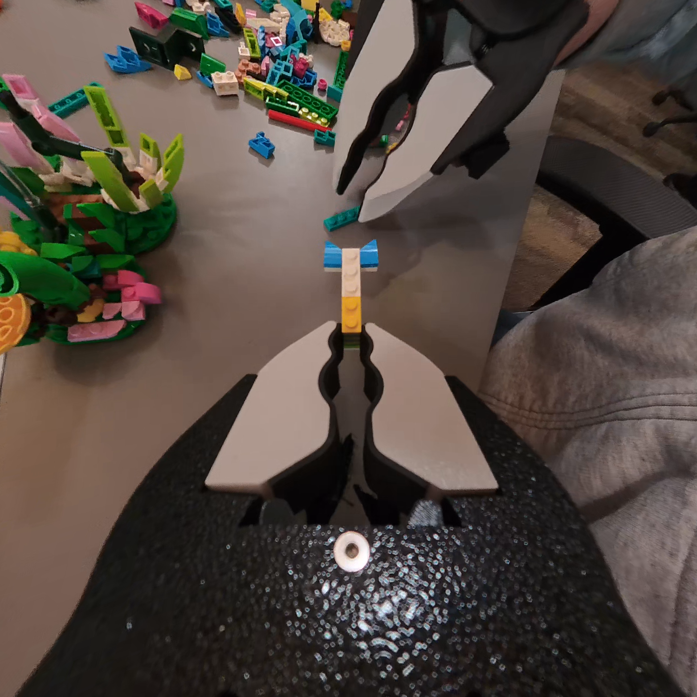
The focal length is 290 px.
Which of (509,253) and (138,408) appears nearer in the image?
(138,408)

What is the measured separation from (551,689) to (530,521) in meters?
0.025

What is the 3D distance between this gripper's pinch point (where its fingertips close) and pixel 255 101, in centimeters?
20.8

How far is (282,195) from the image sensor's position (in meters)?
0.202

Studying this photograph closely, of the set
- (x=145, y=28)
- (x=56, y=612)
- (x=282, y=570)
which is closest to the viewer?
(x=282, y=570)

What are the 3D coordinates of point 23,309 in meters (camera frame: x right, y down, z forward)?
(-0.130, -0.015, 0.117)

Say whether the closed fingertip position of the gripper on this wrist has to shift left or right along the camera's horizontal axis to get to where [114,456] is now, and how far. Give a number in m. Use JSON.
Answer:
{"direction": "left", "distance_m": 0.110}

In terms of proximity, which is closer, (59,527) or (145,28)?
(59,527)

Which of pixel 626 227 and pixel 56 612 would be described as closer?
pixel 56 612

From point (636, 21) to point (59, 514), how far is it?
36.9 cm

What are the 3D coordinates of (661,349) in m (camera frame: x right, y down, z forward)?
(0.178, 0.001, 0.167)

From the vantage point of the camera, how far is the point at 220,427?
0.251 ft

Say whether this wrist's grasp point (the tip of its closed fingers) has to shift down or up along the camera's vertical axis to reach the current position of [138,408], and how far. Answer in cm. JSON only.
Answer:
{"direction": "down", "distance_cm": 3.9}

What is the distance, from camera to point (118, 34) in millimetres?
214

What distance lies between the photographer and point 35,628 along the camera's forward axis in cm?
11.4

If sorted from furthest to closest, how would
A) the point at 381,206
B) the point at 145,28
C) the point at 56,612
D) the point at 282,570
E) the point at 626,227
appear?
the point at 626,227, the point at 145,28, the point at 381,206, the point at 56,612, the point at 282,570

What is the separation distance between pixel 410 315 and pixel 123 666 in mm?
183

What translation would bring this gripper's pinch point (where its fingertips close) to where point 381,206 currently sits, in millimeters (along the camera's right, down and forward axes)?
(20, -79, 38)

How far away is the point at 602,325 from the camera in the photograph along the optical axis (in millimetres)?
210

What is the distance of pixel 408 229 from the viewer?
21.6 centimetres

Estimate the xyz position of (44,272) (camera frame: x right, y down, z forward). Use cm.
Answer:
(-11.7, -2.9, 11.2)

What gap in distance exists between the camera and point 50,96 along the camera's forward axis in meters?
0.187

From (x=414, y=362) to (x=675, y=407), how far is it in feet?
0.479

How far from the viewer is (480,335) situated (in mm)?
201

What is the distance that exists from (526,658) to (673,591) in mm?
145

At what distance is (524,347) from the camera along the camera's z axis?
0.922ft

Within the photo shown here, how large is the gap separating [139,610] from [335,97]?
31.3cm
